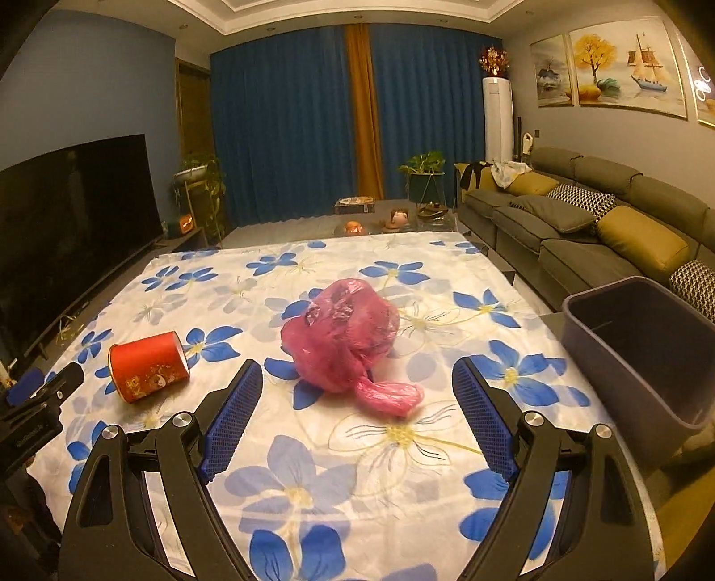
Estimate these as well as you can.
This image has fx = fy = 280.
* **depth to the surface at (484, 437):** 0.077 m
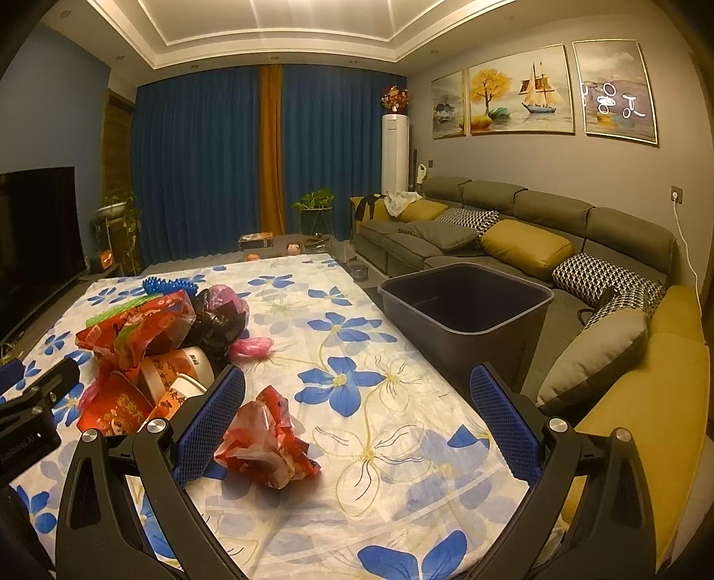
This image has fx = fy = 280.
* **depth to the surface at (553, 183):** 1.526 m
